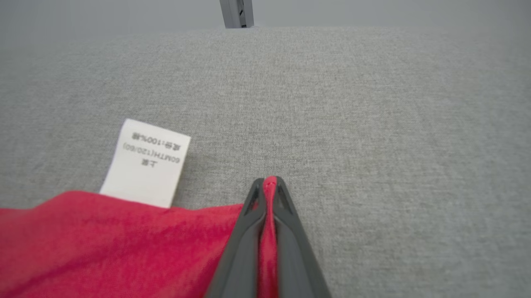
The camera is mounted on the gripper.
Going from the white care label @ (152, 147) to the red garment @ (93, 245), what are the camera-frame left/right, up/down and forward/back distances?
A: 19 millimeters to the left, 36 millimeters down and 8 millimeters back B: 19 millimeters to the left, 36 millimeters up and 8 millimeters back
A
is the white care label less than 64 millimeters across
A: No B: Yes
B
